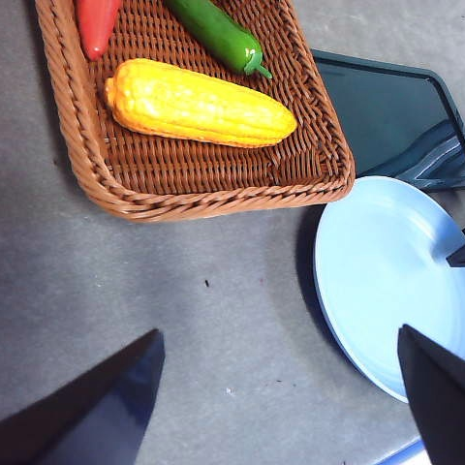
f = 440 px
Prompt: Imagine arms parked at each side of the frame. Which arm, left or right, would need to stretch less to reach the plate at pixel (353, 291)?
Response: Right

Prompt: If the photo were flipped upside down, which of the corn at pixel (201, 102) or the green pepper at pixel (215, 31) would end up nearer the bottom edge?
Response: The green pepper

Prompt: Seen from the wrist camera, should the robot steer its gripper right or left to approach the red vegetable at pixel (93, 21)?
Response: Left

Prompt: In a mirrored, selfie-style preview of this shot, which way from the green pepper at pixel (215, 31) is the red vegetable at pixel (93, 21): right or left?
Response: Right

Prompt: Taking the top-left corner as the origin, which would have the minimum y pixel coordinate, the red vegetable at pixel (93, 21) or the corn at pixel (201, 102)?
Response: The red vegetable

